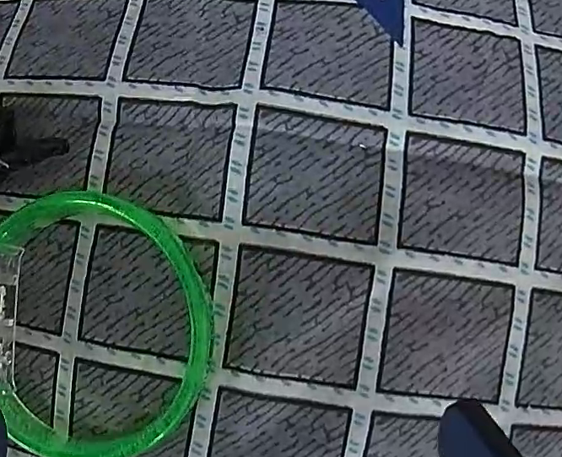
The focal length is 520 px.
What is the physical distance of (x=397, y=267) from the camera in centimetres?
14.1

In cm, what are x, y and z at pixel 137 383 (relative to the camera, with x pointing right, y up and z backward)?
(-4.0, -4.4, -13.8)

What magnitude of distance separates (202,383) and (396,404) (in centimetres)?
5.3

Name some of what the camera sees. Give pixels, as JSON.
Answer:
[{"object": "green bangle", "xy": [100, 329]}]

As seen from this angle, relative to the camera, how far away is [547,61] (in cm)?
14.9

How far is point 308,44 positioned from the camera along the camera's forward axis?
0.491 feet

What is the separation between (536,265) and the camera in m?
0.140

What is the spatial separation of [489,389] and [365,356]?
3.8 cm

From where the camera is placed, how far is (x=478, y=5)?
15.2cm

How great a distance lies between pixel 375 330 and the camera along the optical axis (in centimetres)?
13.9

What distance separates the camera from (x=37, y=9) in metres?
0.157

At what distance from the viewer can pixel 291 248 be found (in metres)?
0.141

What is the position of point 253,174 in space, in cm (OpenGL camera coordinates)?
(-0.8, 1.5, -14.4)

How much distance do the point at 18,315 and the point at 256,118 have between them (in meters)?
0.093

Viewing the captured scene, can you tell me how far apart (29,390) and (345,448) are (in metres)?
0.095
